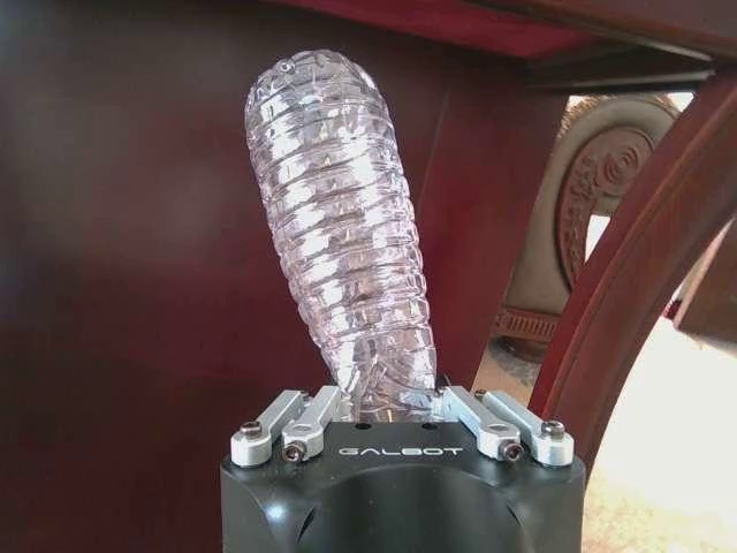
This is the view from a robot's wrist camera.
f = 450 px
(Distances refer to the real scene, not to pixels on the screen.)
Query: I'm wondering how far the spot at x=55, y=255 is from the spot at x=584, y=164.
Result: ~109.0 cm.
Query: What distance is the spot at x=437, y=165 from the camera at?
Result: ~69.4 cm.
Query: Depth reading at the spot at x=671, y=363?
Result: ~148.5 cm.
